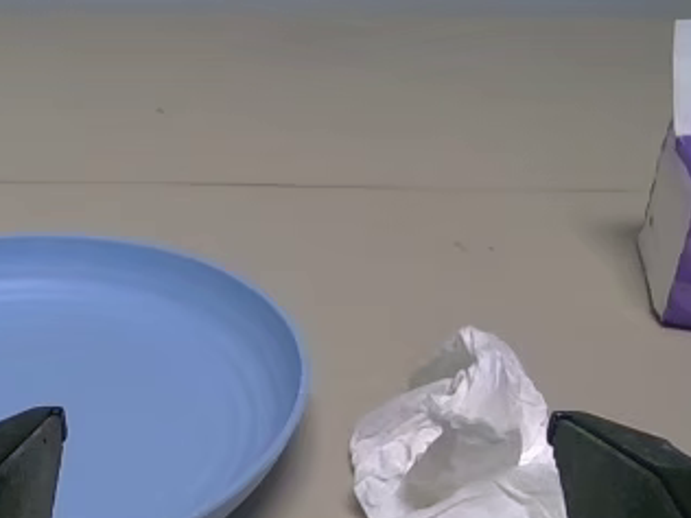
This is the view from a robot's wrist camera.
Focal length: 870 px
whether the surface at (127, 298) is farther from the viewer than the surface at (60, 394)
Yes or no?
Answer:
Yes.
What distance separates the surface at (267, 394) from the camera? Give it in inches. No need to be exact. Reply in plain English.
Answer:
Its depth is about 10 in.
Say the depth of the surface at (86, 95). Give it in inches. No need to be exact. Reply in plain English.
Answer:
Roughly 26 in from the viewpoint.
How far into the scene is the surface at (348, 392), counting from the camera? Give it in inches. No need to be exact. Reply in plain English.
Answer:
Close to 11 in.
The surface at (315, 431) — depth? Give it in inches. No need to be exact. Reply in plain English.
Answer:
I'd estimate 10 in.
If you stretched a string from the surface at (86, 95) straight to the surface at (267, 394), how long would it be? Give it in inches. No need to be exact. Reply in plain English.
Answer:
18 in
